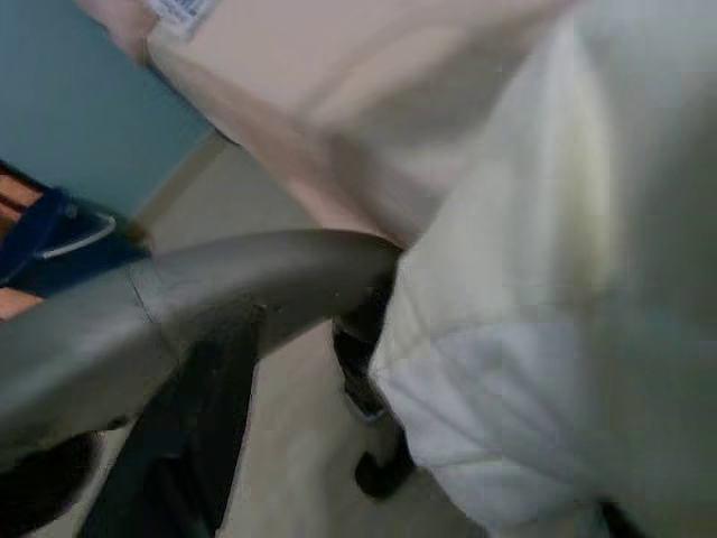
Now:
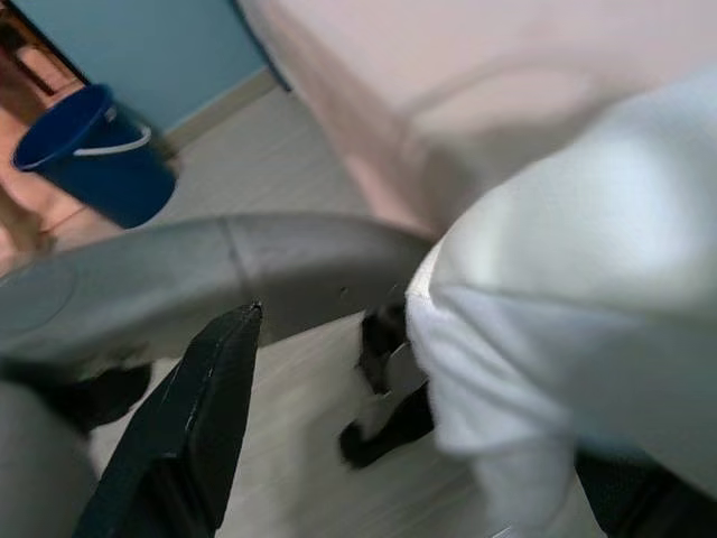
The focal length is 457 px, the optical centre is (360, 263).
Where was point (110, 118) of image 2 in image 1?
[72, 215]
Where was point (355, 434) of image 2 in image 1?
[371, 462]
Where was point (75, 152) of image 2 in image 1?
[42, 257]
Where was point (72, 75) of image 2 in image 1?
[31, 188]
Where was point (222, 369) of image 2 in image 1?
on the gripper
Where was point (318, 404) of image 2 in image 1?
[328, 443]
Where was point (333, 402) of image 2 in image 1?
[342, 438]
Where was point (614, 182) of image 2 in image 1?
moved
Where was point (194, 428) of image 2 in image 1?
on the gripper
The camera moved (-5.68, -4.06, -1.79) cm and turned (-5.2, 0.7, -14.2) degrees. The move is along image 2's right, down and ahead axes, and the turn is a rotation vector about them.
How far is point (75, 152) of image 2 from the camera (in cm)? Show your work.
Match in image 1: (42, 257)
Lens distortion: small
With the camera's turn undone = (42, 257) rotated by (5.2, -0.7, 14.2) degrees = (46, 135)
Shift in x = 46 - 75 = -29 px
Pixels from centre = 46 - 360 = -314 px
Depth = (focal length * move right - pixels from centre * move ahead) / shift = (457 * (-5.68) - (-314) * (-1.79)) / (-29) = (-2595.76 - 562.06) / (-29) = -3157.82 / (-29) = 108.9 cm
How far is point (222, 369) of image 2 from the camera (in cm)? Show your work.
Match in image 1: it moves with the camera, so can't triangulate
Depth by eye ~ 8.3 cm
